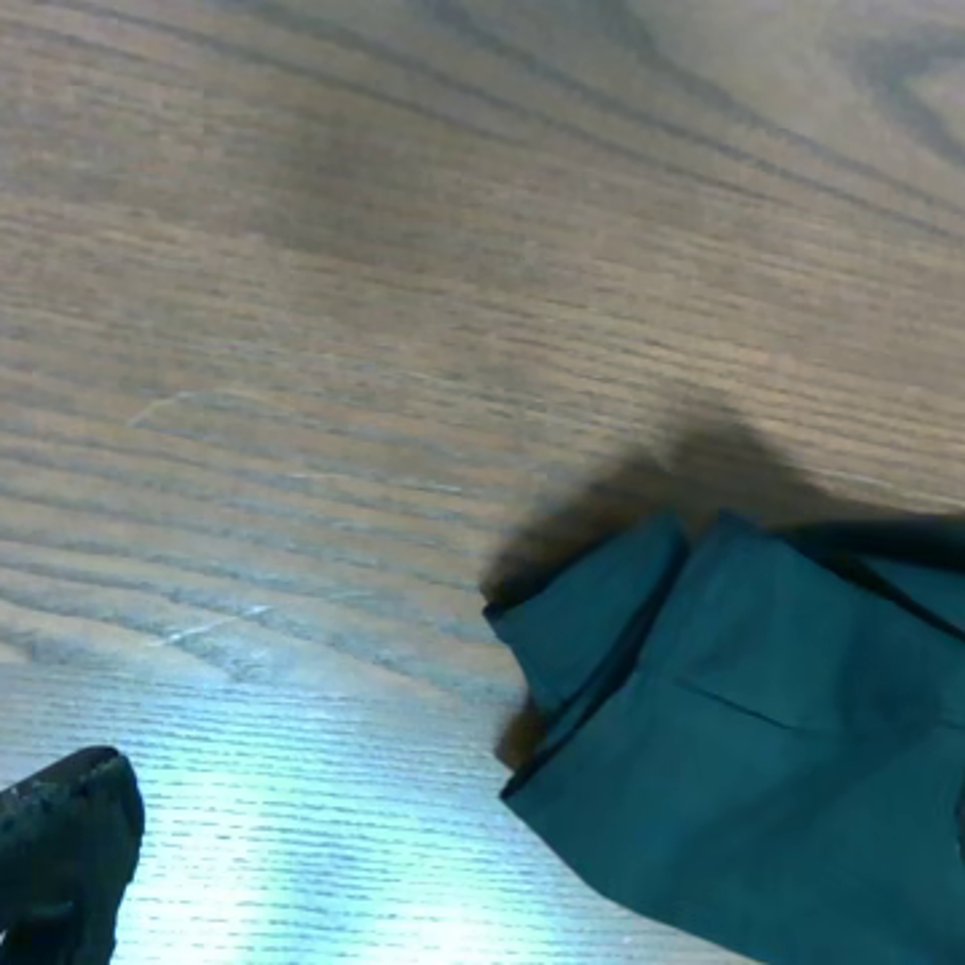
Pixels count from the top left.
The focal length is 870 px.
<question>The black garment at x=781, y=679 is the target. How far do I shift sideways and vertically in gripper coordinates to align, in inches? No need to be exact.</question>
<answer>Right: 3 in, down: 5 in</answer>
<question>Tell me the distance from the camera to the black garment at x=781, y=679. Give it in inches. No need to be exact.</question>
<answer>12 in</answer>
